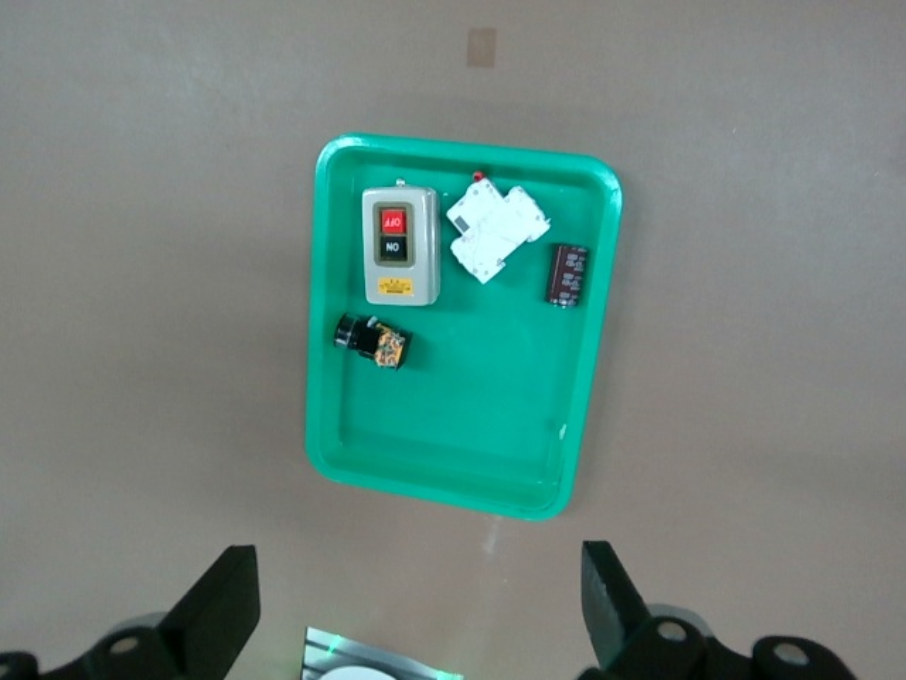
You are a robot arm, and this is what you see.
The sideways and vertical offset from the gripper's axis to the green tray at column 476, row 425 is 3cm to the right and 5cm down.
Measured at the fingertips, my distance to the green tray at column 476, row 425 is 38cm.
